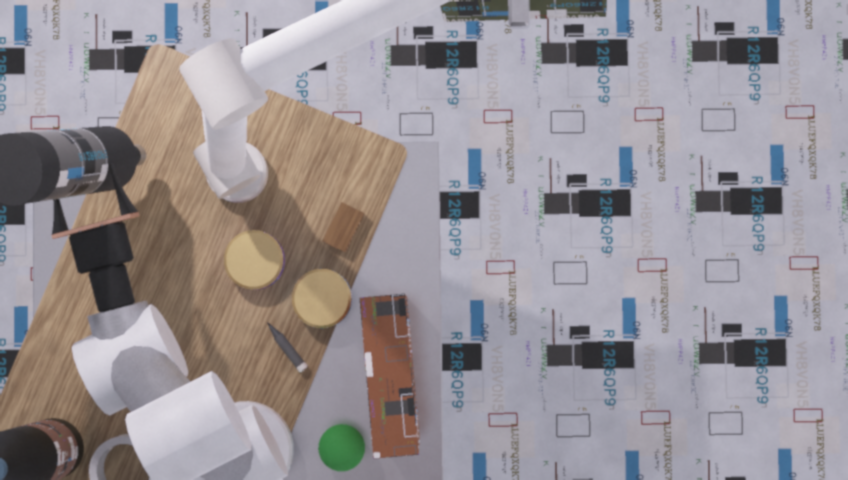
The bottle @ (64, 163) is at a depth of 1.87 metres.
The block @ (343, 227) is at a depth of 2.18 metres.
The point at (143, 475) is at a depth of 2.18 metres.
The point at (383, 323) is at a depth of 1.90 metres.
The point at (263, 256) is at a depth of 2.16 metres.
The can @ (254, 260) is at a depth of 2.16 metres.
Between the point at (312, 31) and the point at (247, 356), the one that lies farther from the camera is the point at (247, 356).
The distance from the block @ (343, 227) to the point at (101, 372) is 0.42 metres.
